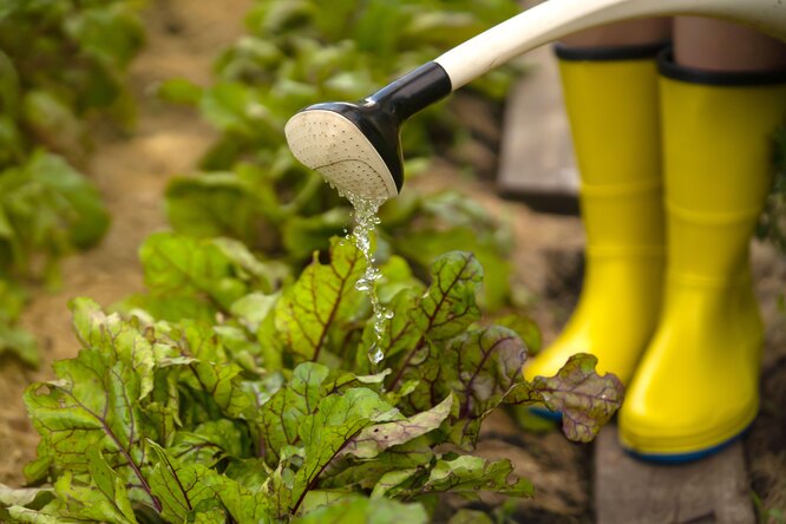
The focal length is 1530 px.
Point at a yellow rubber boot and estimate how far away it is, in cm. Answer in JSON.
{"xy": [614, 207], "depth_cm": 116.5}
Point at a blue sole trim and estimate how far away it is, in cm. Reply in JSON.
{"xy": [683, 456], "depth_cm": 109.5}
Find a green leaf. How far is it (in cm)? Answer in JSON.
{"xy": [96, 398], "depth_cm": 93.8}
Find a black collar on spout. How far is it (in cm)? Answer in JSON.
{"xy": [393, 111], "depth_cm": 84.2}
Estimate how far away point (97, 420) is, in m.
0.93
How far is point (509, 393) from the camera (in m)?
0.94
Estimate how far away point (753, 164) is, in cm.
106.3
